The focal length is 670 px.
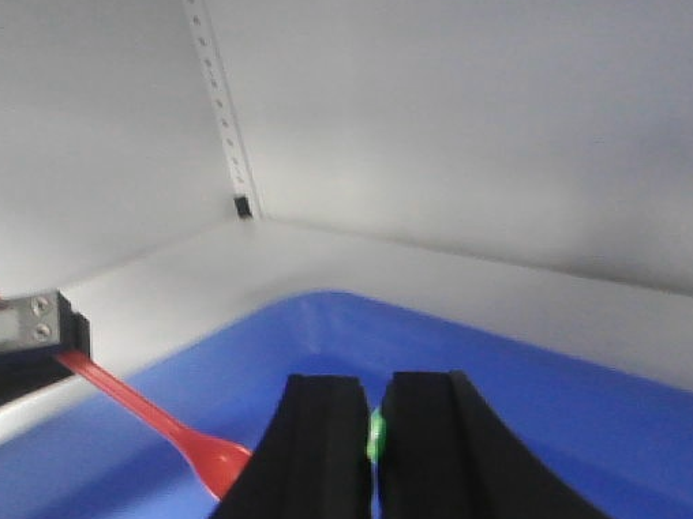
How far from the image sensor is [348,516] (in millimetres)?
77

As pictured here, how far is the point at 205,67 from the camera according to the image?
25.82 inches

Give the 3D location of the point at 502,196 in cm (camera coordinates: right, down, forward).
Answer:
(10.6, -4.3, 45.3)

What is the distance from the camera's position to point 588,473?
259 millimetres

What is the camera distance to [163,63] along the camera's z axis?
631mm

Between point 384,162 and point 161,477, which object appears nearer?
point 161,477

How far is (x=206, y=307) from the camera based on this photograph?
1.623 feet

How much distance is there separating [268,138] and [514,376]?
1.336 feet

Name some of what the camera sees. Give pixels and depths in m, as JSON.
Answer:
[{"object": "red spoon", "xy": [164, 424], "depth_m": 0.236}]

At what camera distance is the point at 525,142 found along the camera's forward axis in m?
0.424

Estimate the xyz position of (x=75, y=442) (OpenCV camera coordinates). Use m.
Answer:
(-0.123, 0.083, 0.316)

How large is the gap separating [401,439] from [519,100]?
358 millimetres

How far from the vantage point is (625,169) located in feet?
1.250

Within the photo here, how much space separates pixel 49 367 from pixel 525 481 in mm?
206

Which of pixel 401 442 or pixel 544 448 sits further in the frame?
pixel 544 448

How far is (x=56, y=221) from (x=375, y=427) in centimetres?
55.1

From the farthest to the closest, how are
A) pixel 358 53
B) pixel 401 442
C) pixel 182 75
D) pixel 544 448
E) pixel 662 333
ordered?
pixel 182 75 > pixel 358 53 > pixel 662 333 > pixel 544 448 > pixel 401 442

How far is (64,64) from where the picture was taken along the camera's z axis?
0.574 m
